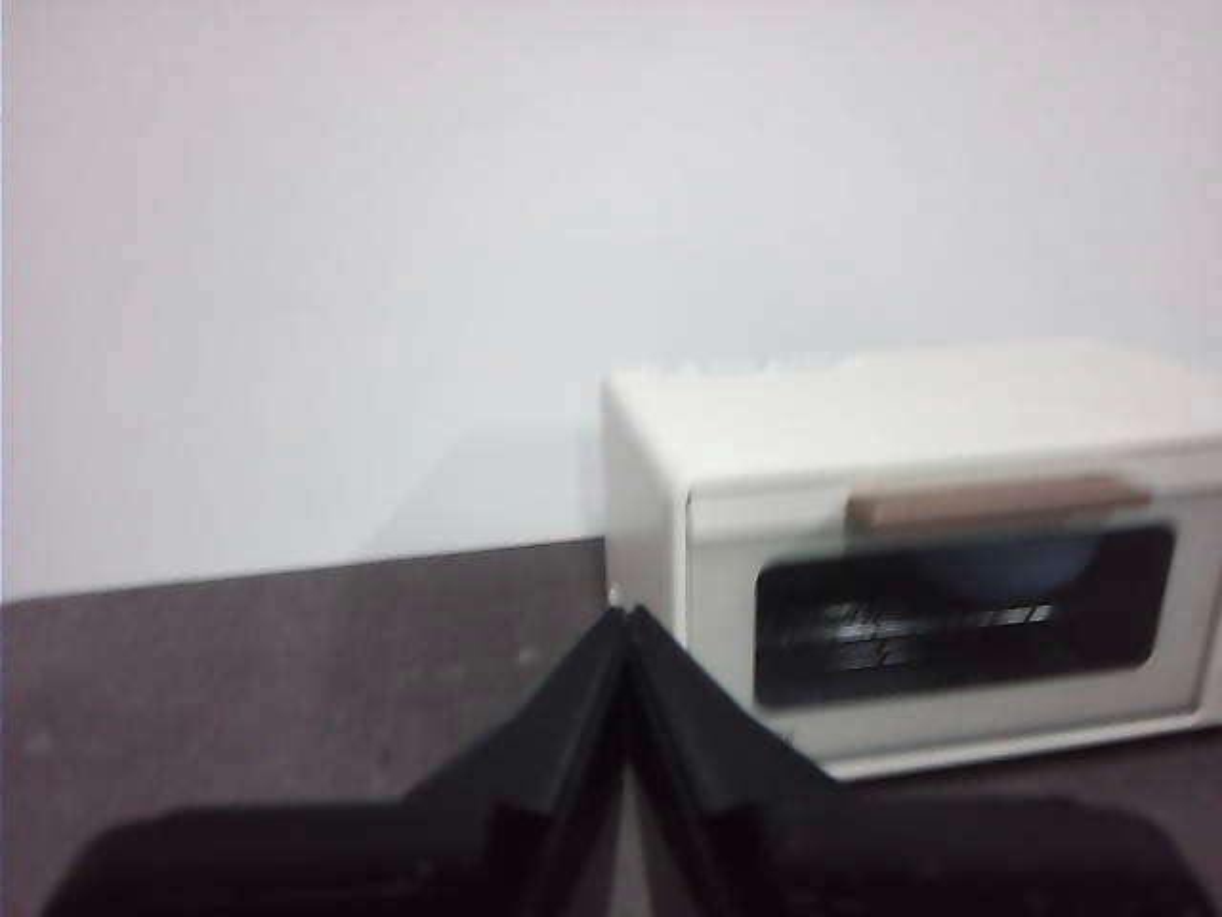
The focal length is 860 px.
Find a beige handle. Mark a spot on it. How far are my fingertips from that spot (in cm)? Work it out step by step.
Where the fingertips would meet: pixel (624, 635), depth ≈ 13.3 cm
Beige handle: pixel (1037, 497), depth ≈ 39.6 cm
Ahead = object depth − fingertip depth = 39.6 − 13.3 = 26.3 cm
Right of the fingertips ≈ 18.7 cm
Down from the fingertips ≈ -1.0 cm
Total distance = √(ahead² + right² + down²) = √(26.3² + 18.7² + (-1.0)²) = 32.3 cm
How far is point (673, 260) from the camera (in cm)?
72.1
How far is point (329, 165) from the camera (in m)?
0.660
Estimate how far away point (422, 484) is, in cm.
74.7
